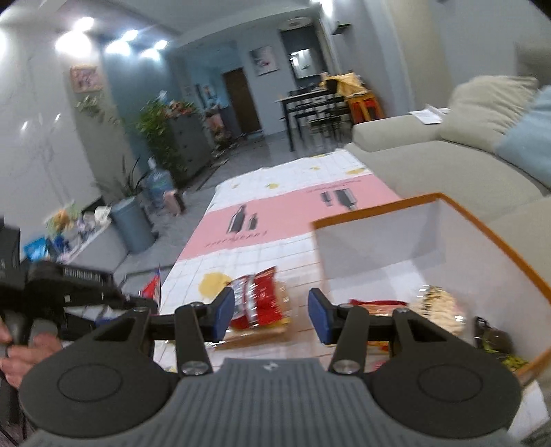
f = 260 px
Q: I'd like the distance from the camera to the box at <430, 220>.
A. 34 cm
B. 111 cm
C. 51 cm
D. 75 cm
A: A
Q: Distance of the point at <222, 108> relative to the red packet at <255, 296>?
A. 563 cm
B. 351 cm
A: A
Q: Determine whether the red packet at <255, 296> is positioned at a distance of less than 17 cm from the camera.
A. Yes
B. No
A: B
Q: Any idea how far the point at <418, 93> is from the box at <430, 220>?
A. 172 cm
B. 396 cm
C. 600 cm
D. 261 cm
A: D
